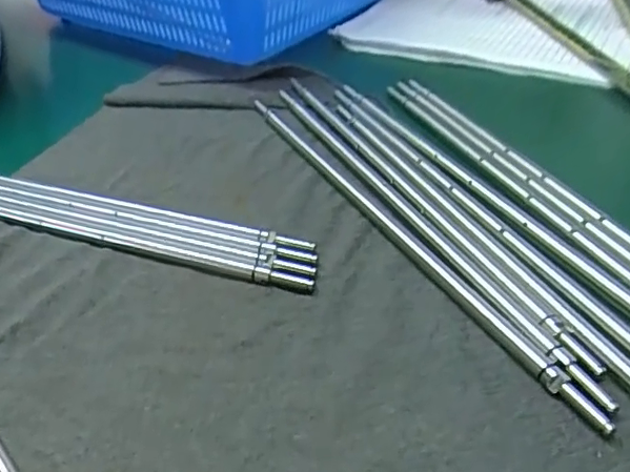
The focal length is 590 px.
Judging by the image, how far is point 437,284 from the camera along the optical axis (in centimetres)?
25.6

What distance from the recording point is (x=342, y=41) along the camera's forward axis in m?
0.468

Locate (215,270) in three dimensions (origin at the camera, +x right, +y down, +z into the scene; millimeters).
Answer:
(-45, 16, 266)

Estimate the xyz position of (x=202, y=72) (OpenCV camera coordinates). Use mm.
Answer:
(-85, -123, 439)

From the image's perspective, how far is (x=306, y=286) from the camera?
0.842 ft

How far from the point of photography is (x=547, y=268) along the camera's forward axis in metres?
0.253

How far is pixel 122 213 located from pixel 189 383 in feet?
0.377

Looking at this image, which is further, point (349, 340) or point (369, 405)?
point (349, 340)

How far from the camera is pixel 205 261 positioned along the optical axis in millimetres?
269

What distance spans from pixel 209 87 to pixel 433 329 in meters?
0.260

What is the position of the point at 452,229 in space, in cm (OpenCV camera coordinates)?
(6.3, -0.3, 28.0)

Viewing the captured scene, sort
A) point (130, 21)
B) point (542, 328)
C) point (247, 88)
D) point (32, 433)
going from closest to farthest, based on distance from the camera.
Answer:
point (32, 433), point (542, 328), point (247, 88), point (130, 21)

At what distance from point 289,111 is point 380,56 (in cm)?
10.9

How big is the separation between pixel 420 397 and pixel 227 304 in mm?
88

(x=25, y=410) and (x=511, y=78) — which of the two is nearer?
(x=25, y=410)

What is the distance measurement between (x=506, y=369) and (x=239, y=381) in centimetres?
9.8

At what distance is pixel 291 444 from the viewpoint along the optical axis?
199 millimetres

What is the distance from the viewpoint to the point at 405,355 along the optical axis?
0.226 metres

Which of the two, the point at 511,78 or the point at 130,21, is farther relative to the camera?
the point at 130,21

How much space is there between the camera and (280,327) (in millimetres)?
241

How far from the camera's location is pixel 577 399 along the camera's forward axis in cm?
20.5

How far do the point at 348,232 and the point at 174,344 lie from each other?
100 millimetres

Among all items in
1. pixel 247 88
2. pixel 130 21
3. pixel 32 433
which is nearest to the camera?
pixel 32 433
